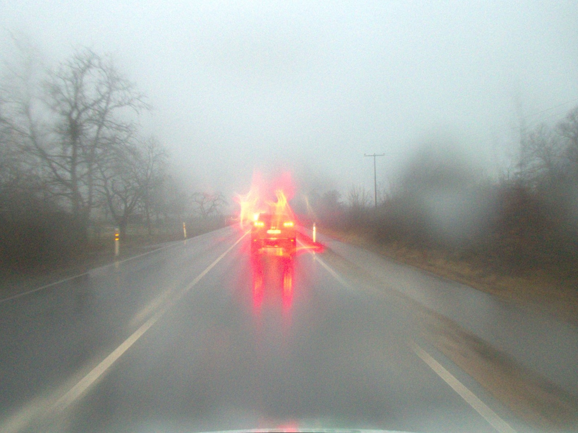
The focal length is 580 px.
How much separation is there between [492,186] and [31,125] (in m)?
18.5

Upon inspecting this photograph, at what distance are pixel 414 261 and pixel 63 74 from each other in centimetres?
1862

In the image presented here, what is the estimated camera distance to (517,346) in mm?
7661

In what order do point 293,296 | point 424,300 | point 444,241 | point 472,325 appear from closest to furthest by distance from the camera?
point 472,325 → point 424,300 → point 293,296 → point 444,241

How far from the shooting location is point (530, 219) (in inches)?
618

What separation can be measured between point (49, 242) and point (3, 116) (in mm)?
7106

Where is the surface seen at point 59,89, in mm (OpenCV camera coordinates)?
(-11714, -6167, 29591)

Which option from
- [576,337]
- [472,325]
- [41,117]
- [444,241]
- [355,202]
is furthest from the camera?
[355,202]

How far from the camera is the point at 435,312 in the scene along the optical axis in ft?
33.0

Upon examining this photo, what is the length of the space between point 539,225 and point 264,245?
9.58 meters

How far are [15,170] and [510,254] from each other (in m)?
15.6

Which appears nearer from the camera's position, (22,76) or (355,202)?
(22,76)

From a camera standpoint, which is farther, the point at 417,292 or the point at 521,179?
the point at 521,179

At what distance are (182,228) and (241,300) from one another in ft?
107

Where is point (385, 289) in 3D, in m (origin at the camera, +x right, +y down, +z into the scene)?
(2.14, 1.55, 12.99)

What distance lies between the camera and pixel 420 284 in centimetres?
1407

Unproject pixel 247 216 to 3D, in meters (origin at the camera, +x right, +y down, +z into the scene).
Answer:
(-1.52, 0.00, 21.32)

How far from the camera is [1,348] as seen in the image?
1787 centimetres

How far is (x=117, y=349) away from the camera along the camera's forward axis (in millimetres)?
6541

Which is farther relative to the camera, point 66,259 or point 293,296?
point 66,259

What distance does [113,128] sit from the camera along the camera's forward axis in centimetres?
3104

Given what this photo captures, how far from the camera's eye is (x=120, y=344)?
663cm

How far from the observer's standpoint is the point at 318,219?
3253 centimetres
